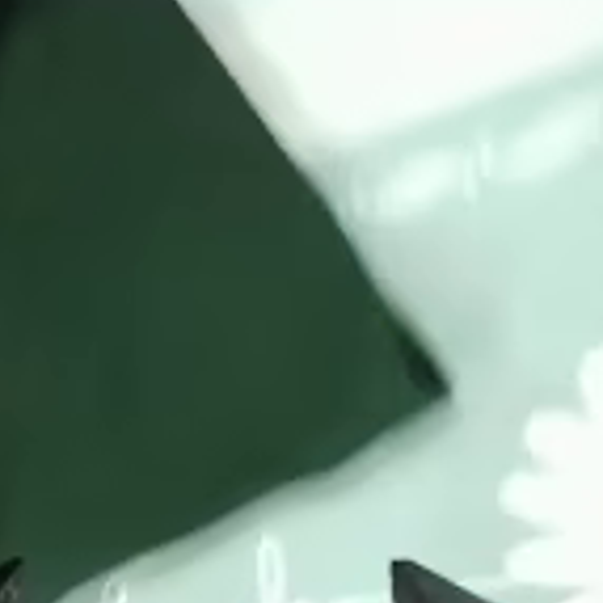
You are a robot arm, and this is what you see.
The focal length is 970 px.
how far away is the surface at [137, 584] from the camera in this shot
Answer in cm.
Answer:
33.7 cm.
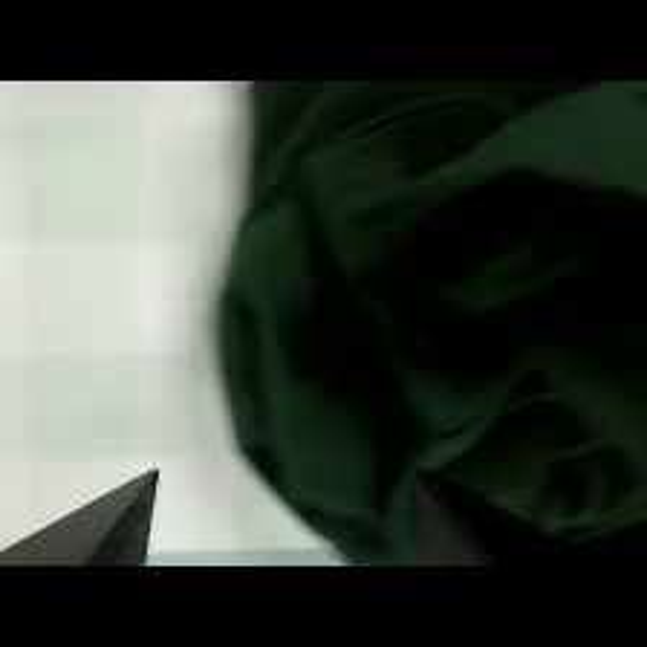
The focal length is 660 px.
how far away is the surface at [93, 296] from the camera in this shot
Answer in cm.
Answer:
24.5 cm.
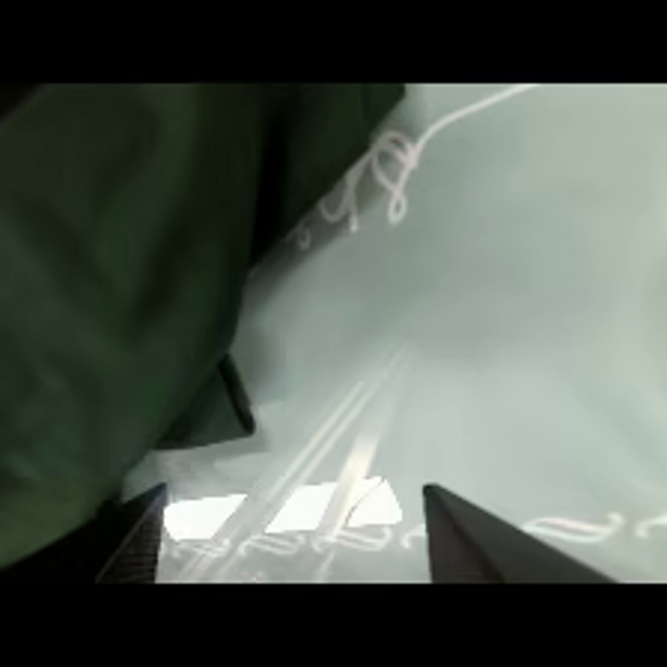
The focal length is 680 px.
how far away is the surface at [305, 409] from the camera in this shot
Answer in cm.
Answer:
23.2 cm.
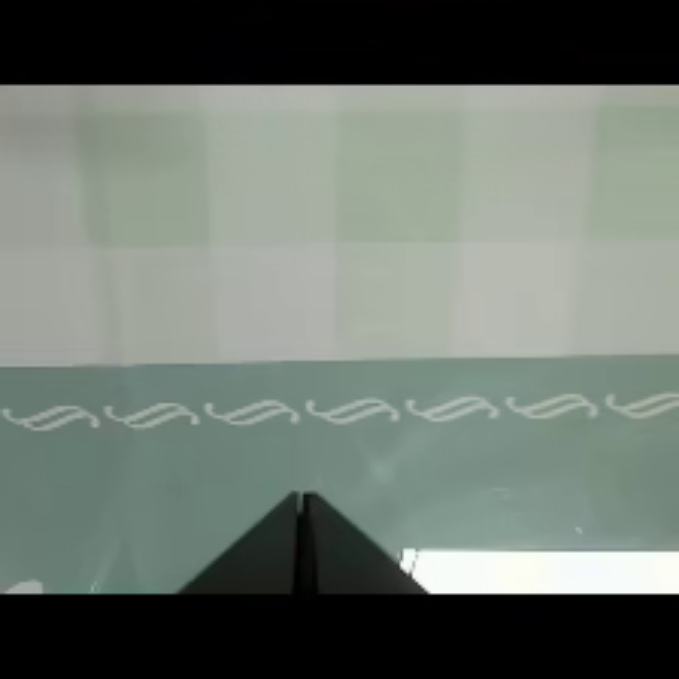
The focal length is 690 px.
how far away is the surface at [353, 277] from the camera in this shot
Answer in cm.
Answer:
23.8 cm.
